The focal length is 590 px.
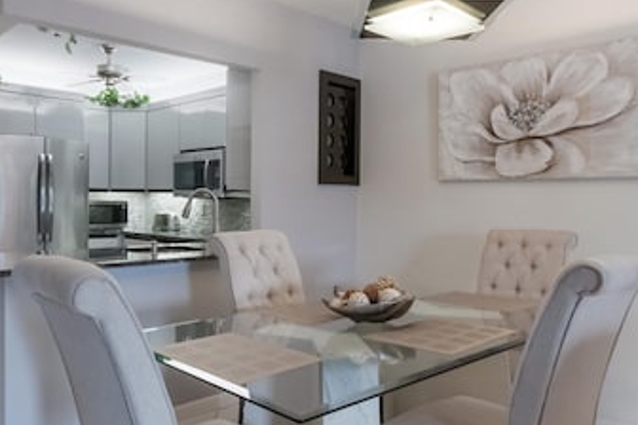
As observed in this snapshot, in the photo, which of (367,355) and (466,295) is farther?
(466,295)

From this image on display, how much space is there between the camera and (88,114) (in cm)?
542

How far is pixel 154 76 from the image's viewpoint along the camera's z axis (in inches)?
202

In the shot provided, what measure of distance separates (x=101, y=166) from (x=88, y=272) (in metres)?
4.68

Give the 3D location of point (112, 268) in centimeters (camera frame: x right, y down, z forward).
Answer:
(-97, 26, 275)

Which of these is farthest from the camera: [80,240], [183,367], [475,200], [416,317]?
[80,240]

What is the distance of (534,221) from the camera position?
10.8 ft

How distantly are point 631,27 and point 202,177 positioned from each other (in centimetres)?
315

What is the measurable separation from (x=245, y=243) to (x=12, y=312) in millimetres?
1039

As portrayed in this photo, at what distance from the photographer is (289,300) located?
2.83m

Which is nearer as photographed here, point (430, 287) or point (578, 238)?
point (578, 238)

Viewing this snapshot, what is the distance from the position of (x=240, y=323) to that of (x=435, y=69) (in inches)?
86.4

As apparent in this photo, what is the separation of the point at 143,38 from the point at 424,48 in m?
1.77

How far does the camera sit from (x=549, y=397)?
62.3 inches

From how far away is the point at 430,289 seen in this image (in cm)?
375

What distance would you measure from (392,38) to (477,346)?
1081 millimetres

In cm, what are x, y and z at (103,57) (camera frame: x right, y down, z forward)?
(-171, -123, 453)

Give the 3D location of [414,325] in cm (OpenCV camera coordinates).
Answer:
(35, 41, 222)

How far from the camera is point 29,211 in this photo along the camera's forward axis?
4607 mm

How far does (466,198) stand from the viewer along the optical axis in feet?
11.7

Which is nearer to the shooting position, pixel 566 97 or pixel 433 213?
pixel 566 97

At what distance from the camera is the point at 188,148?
509cm

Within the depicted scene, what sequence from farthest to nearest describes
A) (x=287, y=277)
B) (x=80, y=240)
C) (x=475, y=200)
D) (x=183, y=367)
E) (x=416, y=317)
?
(x=80, y=240)
(x=475, y=200)
(x=287, y=277)
(x=416, y=317)
(x=183, y=367)
